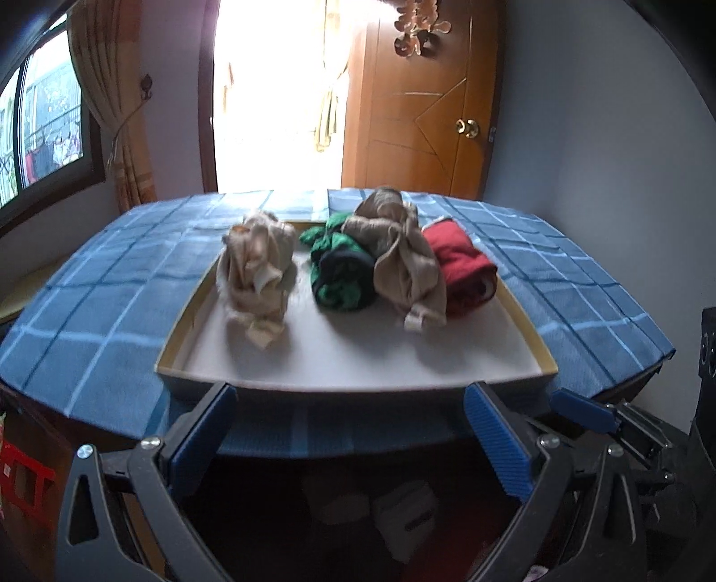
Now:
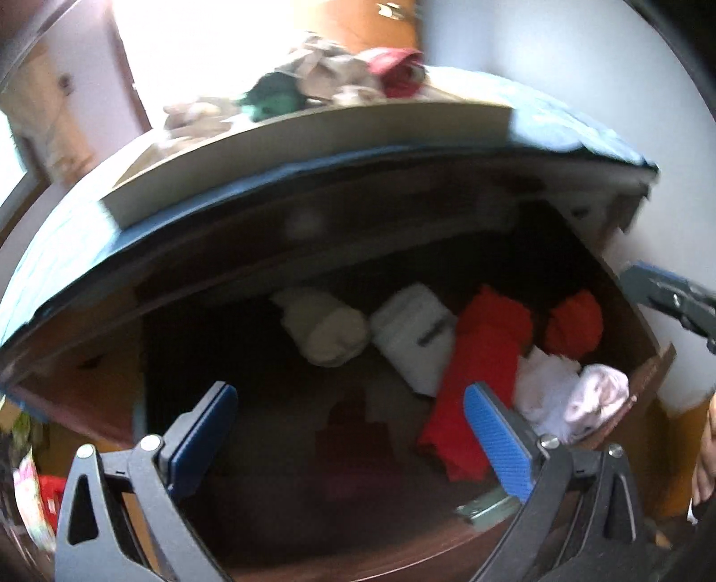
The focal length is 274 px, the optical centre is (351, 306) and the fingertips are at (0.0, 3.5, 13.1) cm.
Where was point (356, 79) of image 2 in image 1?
[428, 292]
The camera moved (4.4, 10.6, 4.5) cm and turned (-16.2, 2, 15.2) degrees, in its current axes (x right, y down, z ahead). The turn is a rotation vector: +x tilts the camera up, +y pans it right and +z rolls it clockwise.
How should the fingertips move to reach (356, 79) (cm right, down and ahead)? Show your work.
Match in image 1: (428, 292)
Lens distortion: too large to triangulate
Depth ≈ 16.8 cm
Right of the camera ≈ 0.4 cm
Down from the camera ≈ -18.7 cm
From the fingertips = (right, down, depth) - fingertips = (0.4, -18.7, 16.8) - (0.0, 3.5, 13.1) = (0.4, -22.2, 3.7) cm
Between the fingers? no
